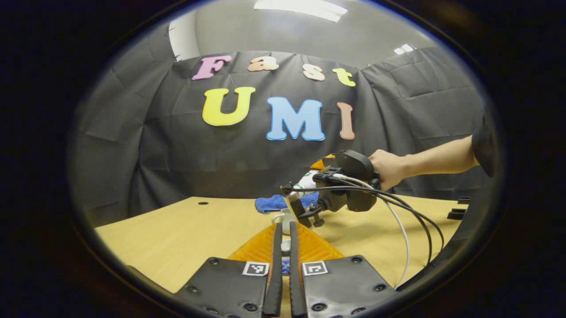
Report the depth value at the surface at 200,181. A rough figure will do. Approximately 73 cm.
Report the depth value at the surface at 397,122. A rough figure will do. Approximately 76 cm.
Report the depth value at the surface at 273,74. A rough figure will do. Approximately 83 cm.
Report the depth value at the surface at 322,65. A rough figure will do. Approximately 92 cm.
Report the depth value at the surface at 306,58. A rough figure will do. Approximately 91 cm.
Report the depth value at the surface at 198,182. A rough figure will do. Approximately 72 cm.
